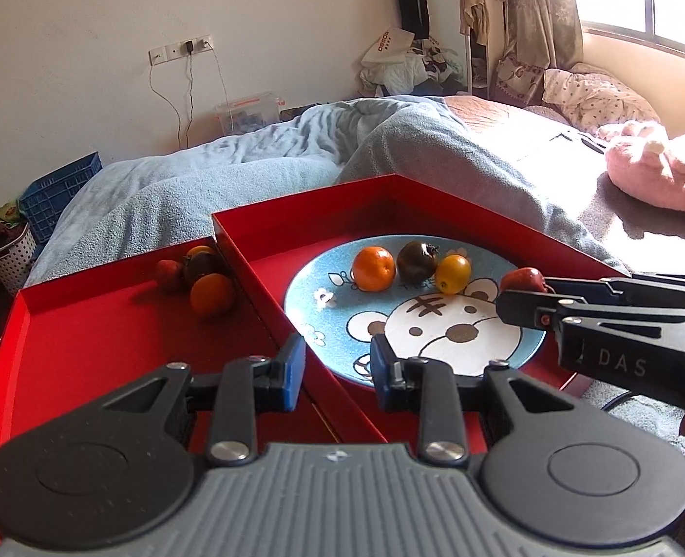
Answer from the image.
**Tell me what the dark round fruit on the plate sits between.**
It sits between an orange fruit and a smaller yellow one.

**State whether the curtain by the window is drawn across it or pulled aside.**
Pulled aside

**From where this photo was taken, how far away is the point at <67, 329>? (in inches) Digits only.**
11.2

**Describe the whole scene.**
A black gripper faces two red trays set in front of a bed in a sunlit bedroom. One tray holds a blue plate with a cartoon bear and some small fruits or tomatoes on it, and more lie in the other tray. Another black arm reaches in from the right with a red one at its tip, and a light blue blanket lies behind the trays.

**Distance of the orange at <212, 294> from the lens? (in inches) Digits only.**
11.7

